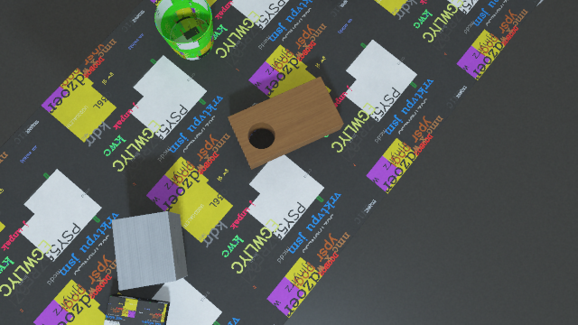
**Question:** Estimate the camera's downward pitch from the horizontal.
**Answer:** 81 deg.

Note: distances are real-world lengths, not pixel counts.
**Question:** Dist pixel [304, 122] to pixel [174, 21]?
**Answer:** 10.9 inches.

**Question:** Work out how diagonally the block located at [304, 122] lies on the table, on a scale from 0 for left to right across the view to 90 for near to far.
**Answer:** 25 deg.

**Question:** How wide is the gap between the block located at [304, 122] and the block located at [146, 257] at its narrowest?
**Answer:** 5.2 inches.

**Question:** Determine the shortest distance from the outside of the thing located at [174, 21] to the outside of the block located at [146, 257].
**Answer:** 9.8 inches.

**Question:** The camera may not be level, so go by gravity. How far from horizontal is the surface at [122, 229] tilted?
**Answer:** 0 deg.

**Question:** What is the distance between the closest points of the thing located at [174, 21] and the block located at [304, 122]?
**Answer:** 4.6 inches.

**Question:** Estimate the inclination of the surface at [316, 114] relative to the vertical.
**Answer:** 90 deg.

